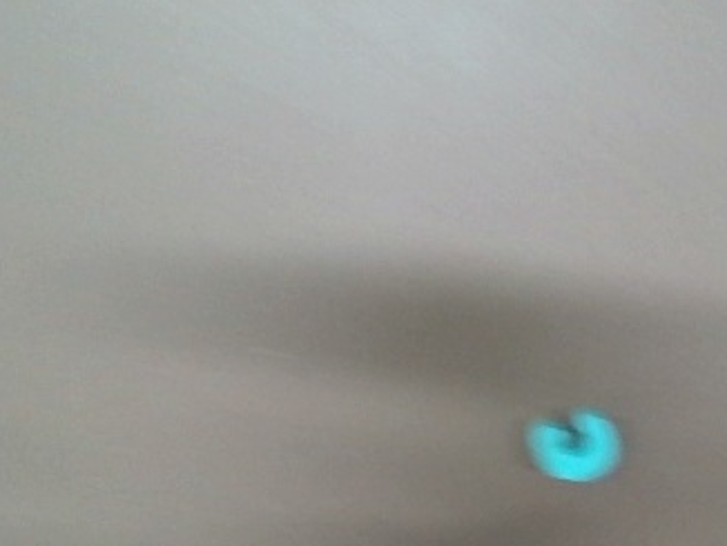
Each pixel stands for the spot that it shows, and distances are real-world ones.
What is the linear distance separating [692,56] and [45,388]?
23.1 centimetres

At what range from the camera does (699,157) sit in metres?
0.266

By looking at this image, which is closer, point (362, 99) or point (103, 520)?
point (362, 99)

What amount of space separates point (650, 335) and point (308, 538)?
135 mm

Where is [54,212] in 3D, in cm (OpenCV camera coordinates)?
(-9.5, -1.8, 28.5)

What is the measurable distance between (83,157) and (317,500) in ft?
0.434

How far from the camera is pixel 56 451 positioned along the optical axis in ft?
0.975

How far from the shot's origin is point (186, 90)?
27.6 cm

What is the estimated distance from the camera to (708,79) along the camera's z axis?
26.2 centimetres

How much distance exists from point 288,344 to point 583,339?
0.096 m

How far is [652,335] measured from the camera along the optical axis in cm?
27.5

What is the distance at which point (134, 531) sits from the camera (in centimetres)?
29.9

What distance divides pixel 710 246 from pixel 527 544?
0.119 meters

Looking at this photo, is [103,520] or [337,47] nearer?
[337,47]

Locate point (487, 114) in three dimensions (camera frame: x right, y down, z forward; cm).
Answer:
(3.8, -4.8, 26.9)

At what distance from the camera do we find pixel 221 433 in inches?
11.48

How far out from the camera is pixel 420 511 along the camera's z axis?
0.290m

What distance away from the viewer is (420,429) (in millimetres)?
286

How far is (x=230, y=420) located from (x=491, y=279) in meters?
0.098

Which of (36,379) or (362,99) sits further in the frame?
(36,379)

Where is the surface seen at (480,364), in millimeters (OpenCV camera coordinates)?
(39, 30, 281)
